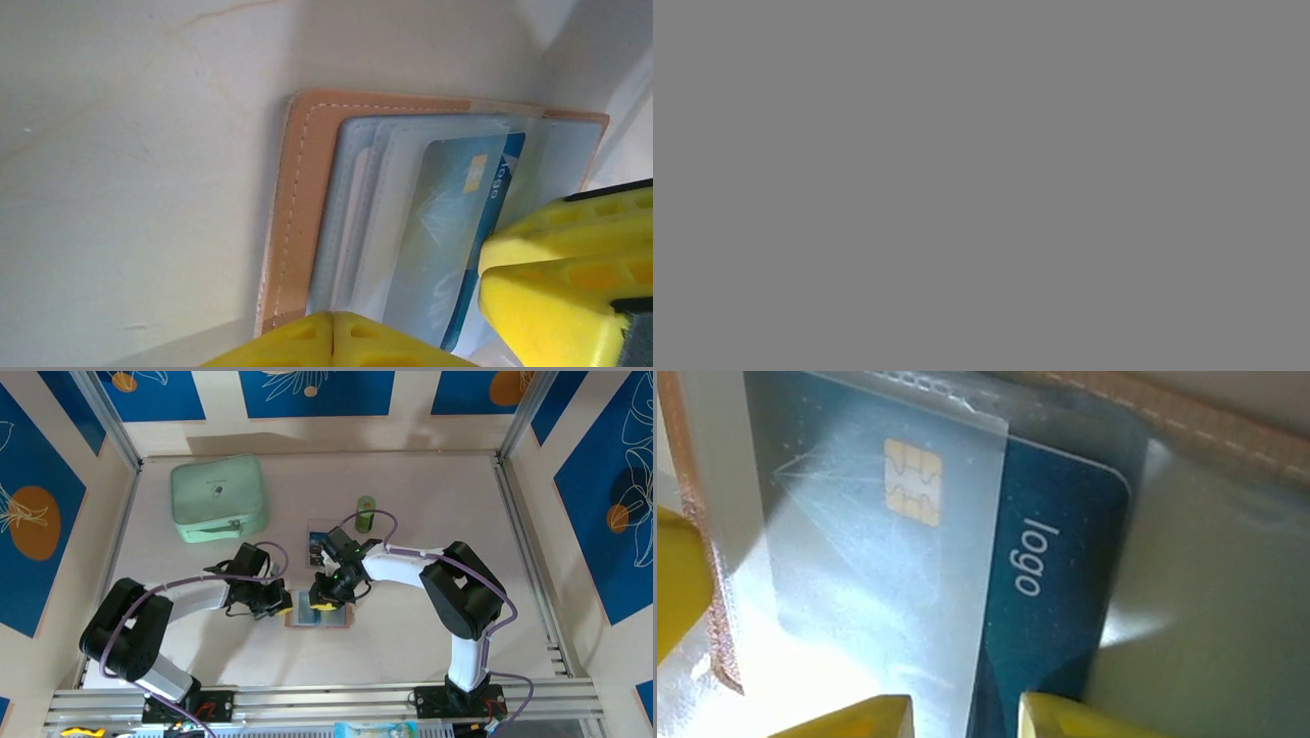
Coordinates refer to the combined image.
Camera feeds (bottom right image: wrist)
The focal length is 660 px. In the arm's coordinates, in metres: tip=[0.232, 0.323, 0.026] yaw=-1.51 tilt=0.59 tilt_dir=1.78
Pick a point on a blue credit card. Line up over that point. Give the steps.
Blue credit card: pixel (1001, 574)
Going straight down, the gripper lands at: (994, 694)
Error right in the picture ≈ 0.000 m
Error up in the picture ≈ 0.022 m
Picture right, in the arm's axes = (cos(yaw), sin(yaw)) = (cos(-1.51), sin(-1.51)) = (0.061, -0.998)
Picture up, in the arm's axes = (-sin(yaw), cos(yaw)) = (0.998, 0.061)
Move = error right × picture right + error up × picture up = 0.000 × (0.061, -0.998) + 0.022 × (0.998, 0.061) = (0.022, 0.001) m
Goal = tip + move = (0.232, 0.323) + (0.022, 0.001) = (0.254, 0.324) m
Length of the move = √(0.022² + 0.001²) = 0.022 m
Lined up before the move (within 0.02 m)? 0.022 ≥ 0.02, so no
